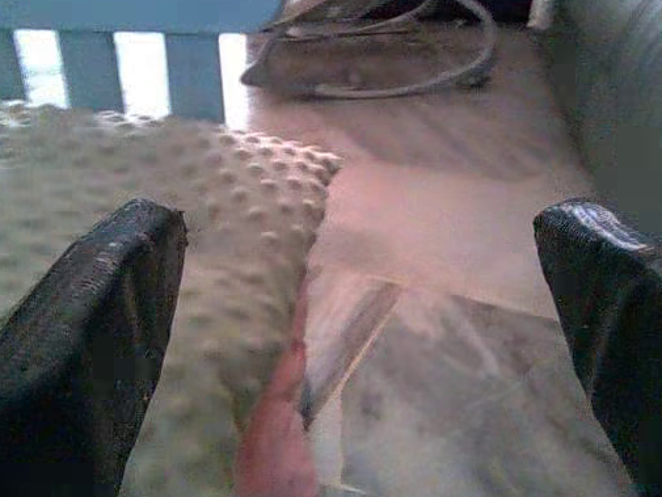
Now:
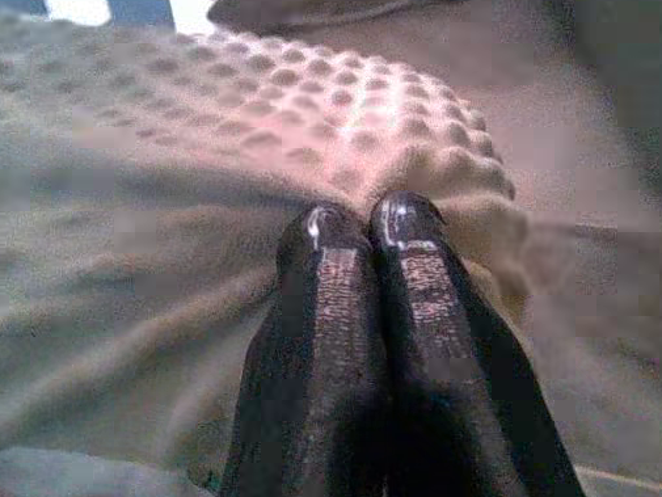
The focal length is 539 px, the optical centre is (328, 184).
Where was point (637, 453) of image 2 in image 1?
out of view
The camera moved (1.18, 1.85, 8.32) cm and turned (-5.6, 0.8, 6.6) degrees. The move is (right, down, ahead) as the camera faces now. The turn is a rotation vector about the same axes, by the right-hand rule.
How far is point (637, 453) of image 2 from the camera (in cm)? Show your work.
Match in image 1: out of view, so can't triangulate
Depth by eye ~ 48.3 cm
